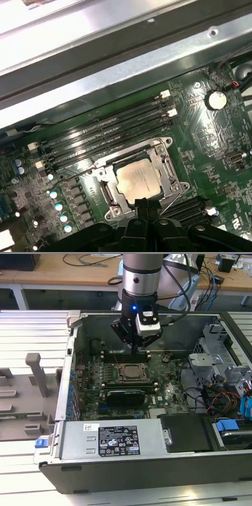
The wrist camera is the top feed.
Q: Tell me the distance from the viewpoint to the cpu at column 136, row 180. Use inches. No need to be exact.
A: 9 inches
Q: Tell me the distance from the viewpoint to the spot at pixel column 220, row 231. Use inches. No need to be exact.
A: 4 inches
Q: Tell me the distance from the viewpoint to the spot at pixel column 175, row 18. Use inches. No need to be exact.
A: 3 inches
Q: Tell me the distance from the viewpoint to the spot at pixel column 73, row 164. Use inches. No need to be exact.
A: 9 inches
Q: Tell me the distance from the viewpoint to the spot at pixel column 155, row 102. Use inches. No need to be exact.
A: 9 inches
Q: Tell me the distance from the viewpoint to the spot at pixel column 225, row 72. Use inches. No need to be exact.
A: 9 inches
